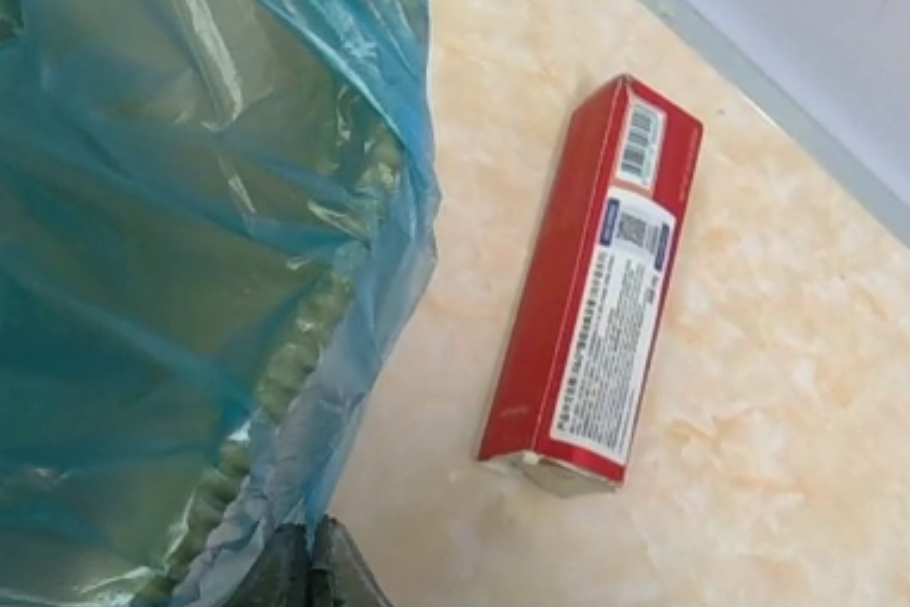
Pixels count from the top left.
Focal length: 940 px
**Is the barcode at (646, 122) inside a full-height crop that spans from the image's left edge to the gripper?**
no

**Which half of the frame is the better place to drop a tool that must not touch the barcode, left or right?**
left

